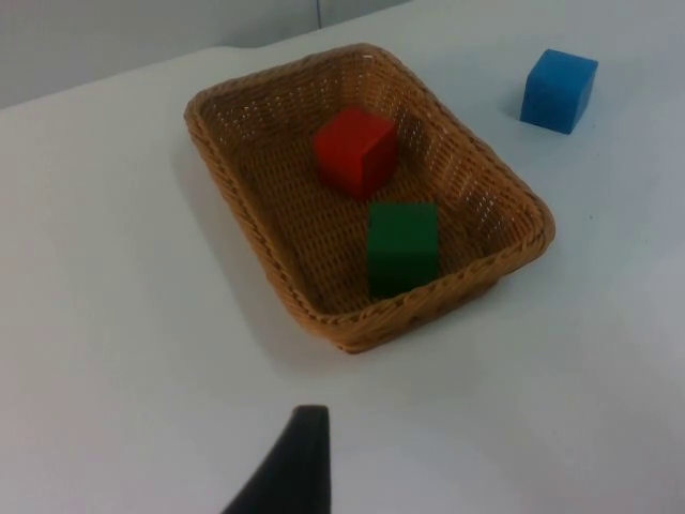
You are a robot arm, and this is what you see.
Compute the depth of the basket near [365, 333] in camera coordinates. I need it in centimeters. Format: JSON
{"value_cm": 41.1}
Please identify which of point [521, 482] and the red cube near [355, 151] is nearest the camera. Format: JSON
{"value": "point [521, 482]"}
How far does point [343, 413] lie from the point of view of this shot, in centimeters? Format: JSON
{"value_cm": 43.7}
